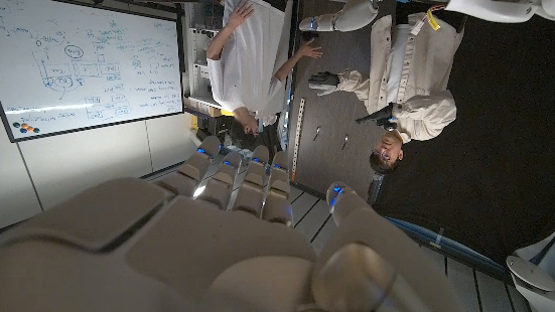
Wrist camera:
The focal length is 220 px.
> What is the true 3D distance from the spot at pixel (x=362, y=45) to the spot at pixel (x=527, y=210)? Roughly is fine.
About 152 cm.
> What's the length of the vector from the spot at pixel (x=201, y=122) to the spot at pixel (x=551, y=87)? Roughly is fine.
About 268 cm.
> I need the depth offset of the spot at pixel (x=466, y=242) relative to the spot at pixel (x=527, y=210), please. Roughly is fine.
About 25 cm.
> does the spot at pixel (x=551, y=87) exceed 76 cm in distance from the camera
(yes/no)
Yes.
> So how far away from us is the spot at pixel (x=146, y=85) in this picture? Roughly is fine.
About 191 cm.
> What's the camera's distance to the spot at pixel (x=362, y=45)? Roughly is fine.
About 172 cm.
